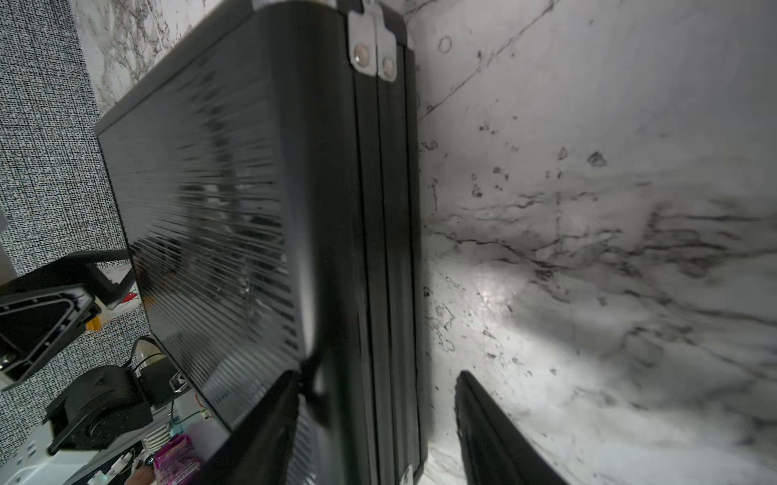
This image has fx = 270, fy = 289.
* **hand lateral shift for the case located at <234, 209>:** Left 2.3 in.
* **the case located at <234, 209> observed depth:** 4.2 in.
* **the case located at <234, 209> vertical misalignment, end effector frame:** Up 2.0 in.
